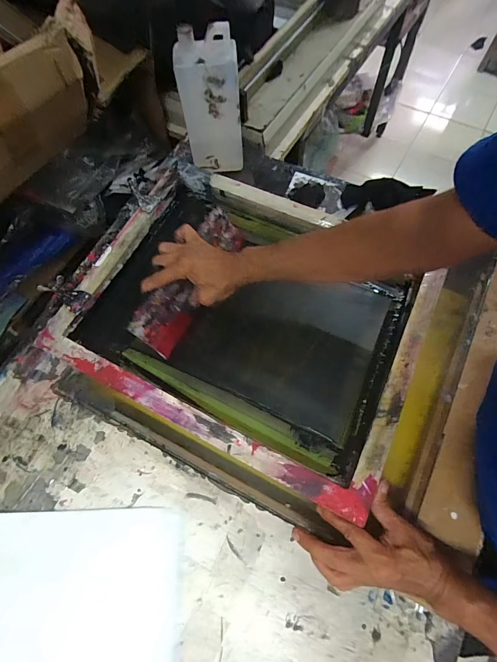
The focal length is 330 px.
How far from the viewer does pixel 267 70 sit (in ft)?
2.29

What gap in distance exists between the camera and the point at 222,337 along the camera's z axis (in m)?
0.53

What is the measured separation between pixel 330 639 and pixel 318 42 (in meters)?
1.11

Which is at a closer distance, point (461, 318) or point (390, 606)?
point (390, 606)

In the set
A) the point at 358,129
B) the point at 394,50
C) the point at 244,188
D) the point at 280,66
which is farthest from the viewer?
the point at 358,129

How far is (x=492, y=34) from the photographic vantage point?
174.7 cm

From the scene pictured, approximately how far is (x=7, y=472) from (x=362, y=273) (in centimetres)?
54.7

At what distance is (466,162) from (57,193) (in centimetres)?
71.2

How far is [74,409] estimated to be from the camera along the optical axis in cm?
49.1

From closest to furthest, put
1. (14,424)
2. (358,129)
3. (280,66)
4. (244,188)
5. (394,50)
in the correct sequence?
(14,424)
(244,188)
(280,66)
(394,50)
(358,129)

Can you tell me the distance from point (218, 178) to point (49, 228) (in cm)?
39.4

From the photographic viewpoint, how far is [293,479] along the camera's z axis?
15.86 inches

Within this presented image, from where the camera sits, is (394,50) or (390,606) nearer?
(390,606)

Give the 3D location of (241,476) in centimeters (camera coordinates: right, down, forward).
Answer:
(-0.9, 20.0, 45.6)

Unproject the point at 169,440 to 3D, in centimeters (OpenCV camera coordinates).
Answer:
(-11.3, 15.7, 47.5)

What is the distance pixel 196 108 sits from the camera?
53.3 centimetres

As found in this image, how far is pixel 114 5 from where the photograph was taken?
616 mm

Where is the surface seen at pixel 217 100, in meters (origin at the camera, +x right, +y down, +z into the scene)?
(-0.049, -0.361, 0.518)

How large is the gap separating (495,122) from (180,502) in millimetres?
2208

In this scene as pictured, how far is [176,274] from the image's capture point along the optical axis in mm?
451

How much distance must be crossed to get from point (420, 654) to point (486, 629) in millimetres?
101

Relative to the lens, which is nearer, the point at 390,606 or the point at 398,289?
the point at 390,606

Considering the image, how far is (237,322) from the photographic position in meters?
0.54
